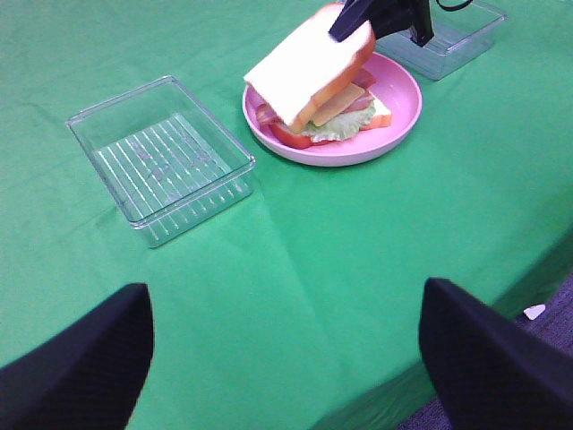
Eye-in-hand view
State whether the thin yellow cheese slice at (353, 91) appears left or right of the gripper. It's right for the thin yellow cheese slice at (353, 91).
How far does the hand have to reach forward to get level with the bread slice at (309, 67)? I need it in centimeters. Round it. The bread slice at (309, 67): 37 cm.
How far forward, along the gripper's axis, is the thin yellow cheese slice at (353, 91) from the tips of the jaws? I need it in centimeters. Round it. 42 cm from the fingertips.
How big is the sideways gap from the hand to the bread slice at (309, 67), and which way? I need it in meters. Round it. My estimate is 0.03 m to the right.
